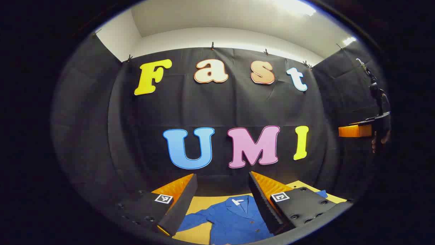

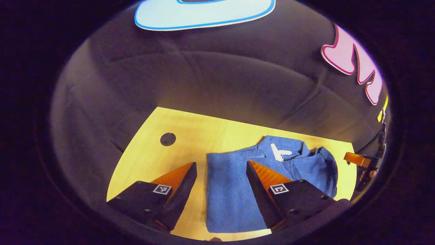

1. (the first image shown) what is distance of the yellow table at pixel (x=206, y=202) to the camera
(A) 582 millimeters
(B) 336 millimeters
(A)
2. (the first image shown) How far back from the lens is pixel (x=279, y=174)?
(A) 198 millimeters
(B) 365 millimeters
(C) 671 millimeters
(C)
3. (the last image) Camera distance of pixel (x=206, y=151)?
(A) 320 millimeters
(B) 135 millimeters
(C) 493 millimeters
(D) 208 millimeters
(A)
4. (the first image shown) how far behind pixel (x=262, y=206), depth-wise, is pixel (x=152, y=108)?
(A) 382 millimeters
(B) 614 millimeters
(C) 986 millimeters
(B)
